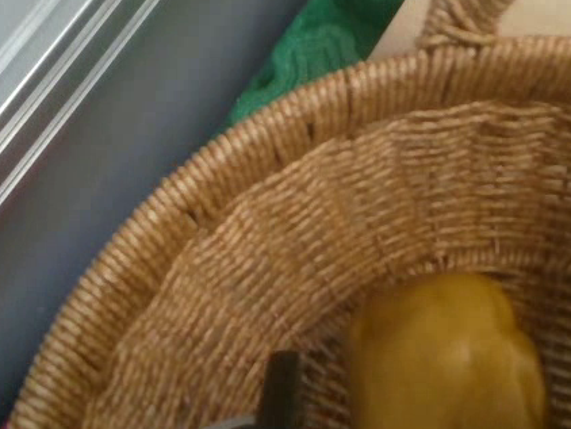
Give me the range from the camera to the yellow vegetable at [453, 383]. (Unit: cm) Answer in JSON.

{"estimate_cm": 21.8}

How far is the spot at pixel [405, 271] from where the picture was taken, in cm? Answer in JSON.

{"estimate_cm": 27.0}

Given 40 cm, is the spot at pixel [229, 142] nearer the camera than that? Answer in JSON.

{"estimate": true}

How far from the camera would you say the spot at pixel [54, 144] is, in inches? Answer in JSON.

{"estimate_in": 17.3}

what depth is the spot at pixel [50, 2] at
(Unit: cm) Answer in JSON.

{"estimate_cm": 40.9}

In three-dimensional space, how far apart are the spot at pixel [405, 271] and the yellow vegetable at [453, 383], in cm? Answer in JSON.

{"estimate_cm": 5.9}

